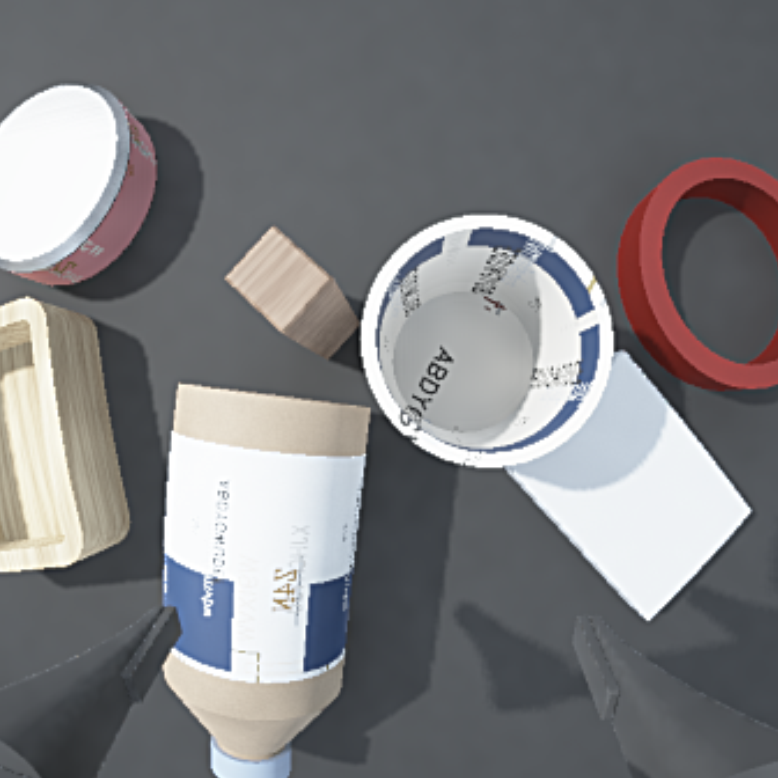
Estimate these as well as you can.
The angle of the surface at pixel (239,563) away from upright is 86°.
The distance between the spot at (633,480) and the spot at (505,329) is 2.9 in.
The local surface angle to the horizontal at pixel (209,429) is 19°.
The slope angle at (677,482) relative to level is 0°.
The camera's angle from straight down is 3°.
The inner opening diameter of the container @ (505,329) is 2.2 in.
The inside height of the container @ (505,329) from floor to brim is 2.8 in.
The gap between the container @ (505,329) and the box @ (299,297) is 0.4 in.
